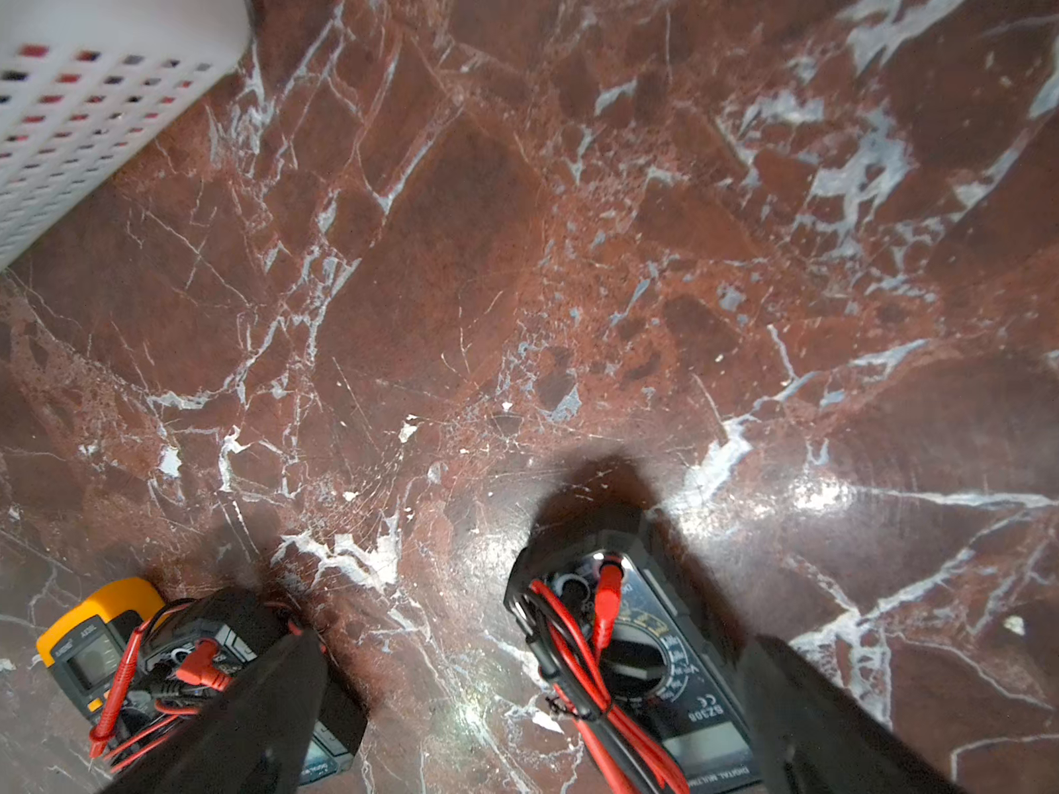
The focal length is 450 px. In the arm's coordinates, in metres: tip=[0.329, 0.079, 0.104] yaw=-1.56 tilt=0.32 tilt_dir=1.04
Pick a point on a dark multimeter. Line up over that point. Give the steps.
Dark multimeter: at (81, 646)
Going straight down, the gripper lands at: (595, 458)
Offset right in the image ≈ -0.304 m
Offset up in the image ≈ -0.141 m
Image right, in the arm's axes = (cos(yaw), sin(yaw)) = (cos(-1.56), sin(-1.56)) = (0.011, -1.000)
Image up, in the arm's axes = (-sin(yaw), cos(yaw)) = (1.000, 0.011)
Move = offset right × image right + offset up × image up = -0.304 × (0.011, -1.000) + (-0.141) × (1.000, 0.011) = (-0.144, 0.302) m
Goal = tip + move = (0.329, 0.079) + (-0.144, 0.302) = (0.185, 0.381) m
Length of the move = √((-0.144)² + 0.302²) = 0.335 m
Already lined up (within 0.02 m)? 0.335 ≥ 0.02, so no
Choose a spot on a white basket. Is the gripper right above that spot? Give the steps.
White basket: at (72, 78)
Going straight down, the gripper lands at: (595, 458)
Offset right in the image ≈ -0.151 m
Offset up in the image ≈ 0.122 m
Image right, in the arm's axes = (cos(yaw), sin(yaw)) = (cos(-1.56), sin(-1.56)) = (0.011, -1.000)
Image up, in the arm's axes = (-sin(yaw), cos(yaw)) = (1.000, 0.011)
Move = offset right × image right + offset up × image up = -0.151 × (0.011, -1.000) + 0.122 × (1.000, 0.011) = (0.120, 0.152) m
Goal = tip + move = (0.329, 0.079) + (0.120, 0.152) = (0.449, 0.231) m
Length of the move = √(0.120² + 0.152²) = 0.194 m
Lined up (within 0.02 m)? 0.194 ≥ 0.02, so no
